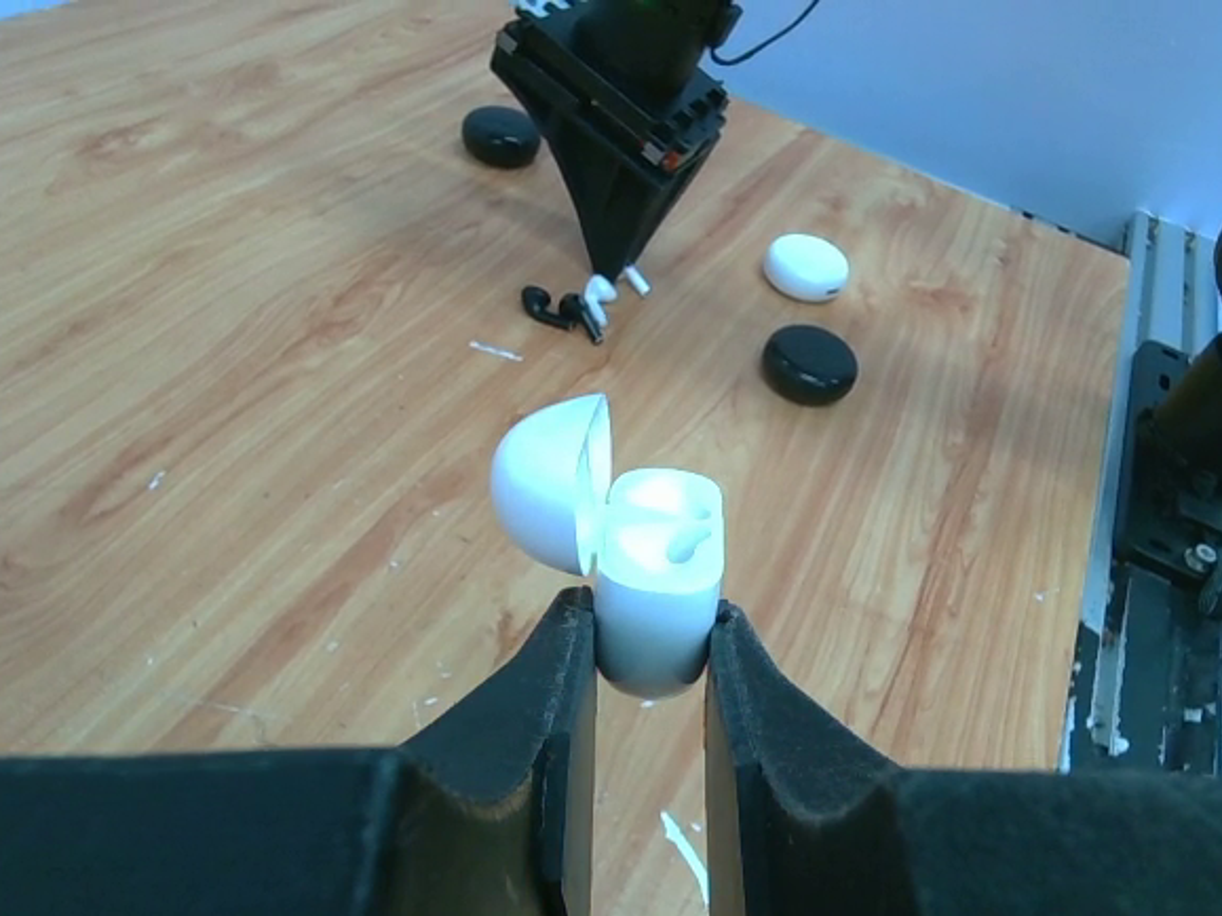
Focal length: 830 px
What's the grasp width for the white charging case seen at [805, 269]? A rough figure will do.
5 centimetres
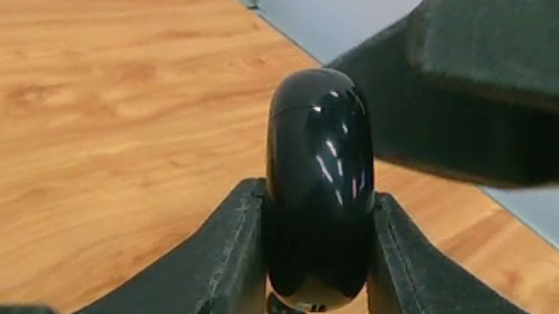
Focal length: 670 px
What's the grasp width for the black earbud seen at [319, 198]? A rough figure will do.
2 centimetres
